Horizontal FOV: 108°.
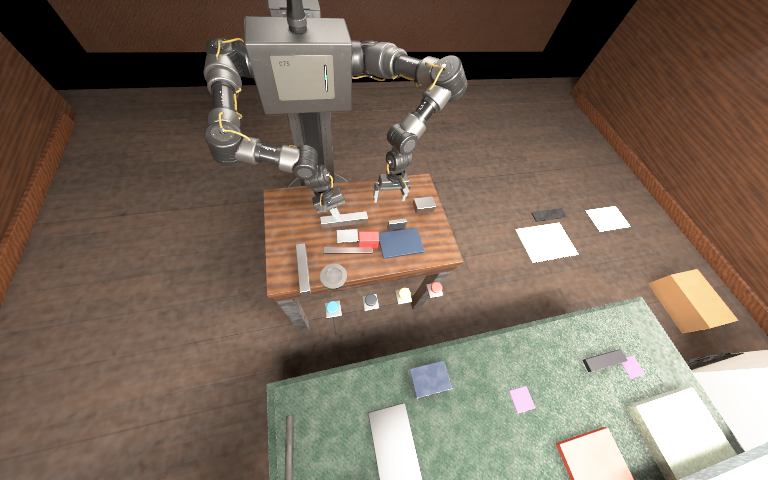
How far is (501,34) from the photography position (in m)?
3.440

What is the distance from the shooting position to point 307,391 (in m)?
1.031

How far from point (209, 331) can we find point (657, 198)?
12.457 ft

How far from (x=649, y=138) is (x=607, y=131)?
15.88 inches

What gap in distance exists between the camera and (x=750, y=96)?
6.528ft

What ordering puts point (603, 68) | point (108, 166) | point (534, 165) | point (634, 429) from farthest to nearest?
point (603, 68) → point (534, 165) → point (108, 166) → point (634, 429)

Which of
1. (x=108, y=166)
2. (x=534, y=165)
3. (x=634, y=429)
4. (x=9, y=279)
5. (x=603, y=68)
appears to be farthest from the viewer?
(x=603, y=68)

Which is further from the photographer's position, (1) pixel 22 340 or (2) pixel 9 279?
(2) pixel 9 279

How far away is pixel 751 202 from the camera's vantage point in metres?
2.056

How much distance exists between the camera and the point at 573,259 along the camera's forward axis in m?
2.181

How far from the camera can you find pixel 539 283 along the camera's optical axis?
204.4 cm

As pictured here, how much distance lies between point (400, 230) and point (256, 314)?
110.2 cm

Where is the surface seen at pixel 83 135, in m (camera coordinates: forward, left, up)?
(2.217, 2.379, 0.827)

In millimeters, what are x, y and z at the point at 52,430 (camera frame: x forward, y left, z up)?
(1349, 1597, -918)

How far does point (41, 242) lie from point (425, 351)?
2463 mm

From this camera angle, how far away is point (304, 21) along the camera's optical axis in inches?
36.91

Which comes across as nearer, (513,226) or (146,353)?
(146,353)

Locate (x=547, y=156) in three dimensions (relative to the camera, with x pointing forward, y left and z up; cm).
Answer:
(273.7, -159.8, 81.6)

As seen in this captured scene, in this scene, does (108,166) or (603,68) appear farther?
(603,68)

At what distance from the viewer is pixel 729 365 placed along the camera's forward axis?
4.777 feet

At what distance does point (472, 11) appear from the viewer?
10.310 feet

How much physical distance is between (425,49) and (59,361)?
4.159 m

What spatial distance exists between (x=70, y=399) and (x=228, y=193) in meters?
1.411
